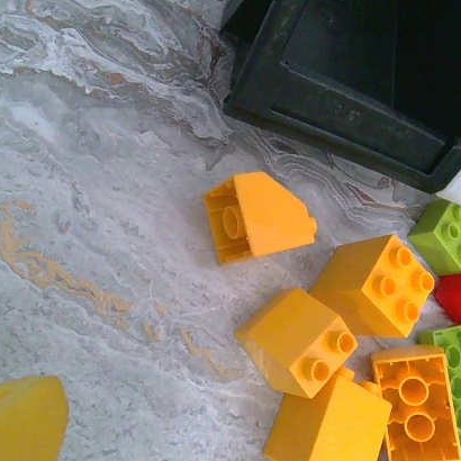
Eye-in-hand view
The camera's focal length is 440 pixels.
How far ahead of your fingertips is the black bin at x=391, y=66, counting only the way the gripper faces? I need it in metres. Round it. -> 0.21
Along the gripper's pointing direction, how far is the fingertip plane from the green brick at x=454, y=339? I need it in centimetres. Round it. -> 13
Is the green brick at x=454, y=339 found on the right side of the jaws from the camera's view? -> Yes.
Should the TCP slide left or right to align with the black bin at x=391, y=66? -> right
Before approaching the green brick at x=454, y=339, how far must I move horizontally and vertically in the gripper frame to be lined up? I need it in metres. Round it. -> right: 0.10 and down: 0.09
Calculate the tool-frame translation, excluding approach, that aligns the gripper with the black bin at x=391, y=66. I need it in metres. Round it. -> right: 0.06 and up: 0.05
